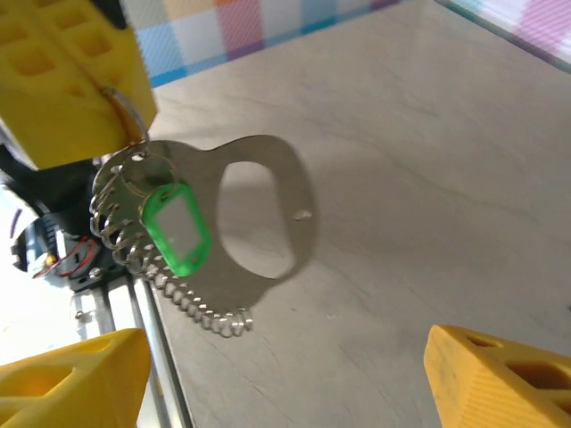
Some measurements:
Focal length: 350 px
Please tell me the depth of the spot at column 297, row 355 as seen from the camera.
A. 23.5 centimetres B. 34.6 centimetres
B.
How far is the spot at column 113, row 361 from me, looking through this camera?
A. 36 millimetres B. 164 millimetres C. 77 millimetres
C.
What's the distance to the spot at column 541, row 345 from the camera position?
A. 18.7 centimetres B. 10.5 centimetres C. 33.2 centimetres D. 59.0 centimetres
C.
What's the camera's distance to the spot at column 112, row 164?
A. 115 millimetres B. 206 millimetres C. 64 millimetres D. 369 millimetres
A.
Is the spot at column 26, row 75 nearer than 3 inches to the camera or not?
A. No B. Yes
A.
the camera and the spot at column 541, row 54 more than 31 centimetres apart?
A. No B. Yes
B.
